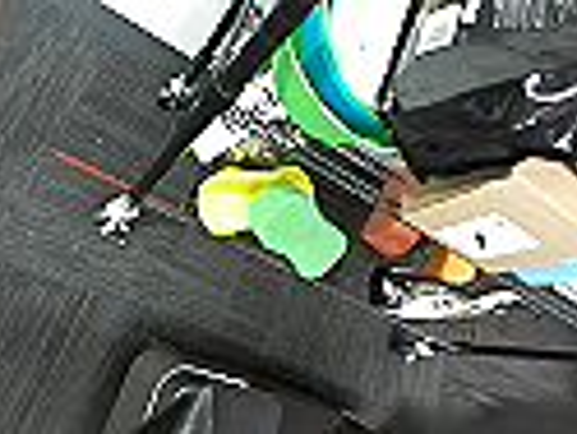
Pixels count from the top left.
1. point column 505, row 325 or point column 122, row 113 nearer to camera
point column 122, row 113
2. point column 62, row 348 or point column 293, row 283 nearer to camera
point column 62, row 348
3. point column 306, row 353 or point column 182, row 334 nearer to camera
point column 182, row 334
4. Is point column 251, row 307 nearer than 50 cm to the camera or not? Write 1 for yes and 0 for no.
0
